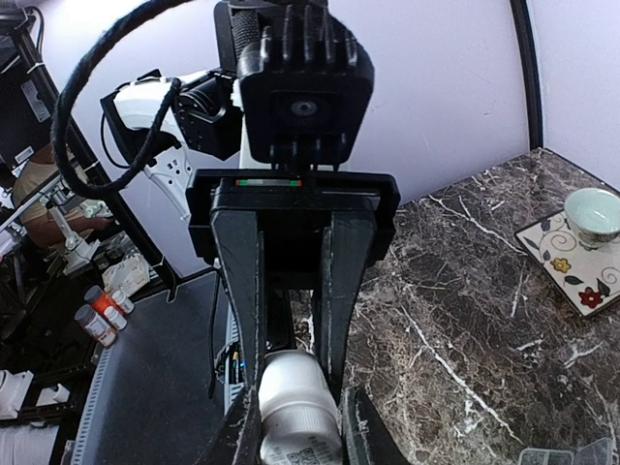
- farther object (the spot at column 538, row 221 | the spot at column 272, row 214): spot at column 538, row 221
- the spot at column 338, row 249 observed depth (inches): 5.2
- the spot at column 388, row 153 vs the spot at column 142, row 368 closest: spot at column 142, row 368
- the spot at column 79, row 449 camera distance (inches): 17.9
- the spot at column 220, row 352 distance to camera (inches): 22.1
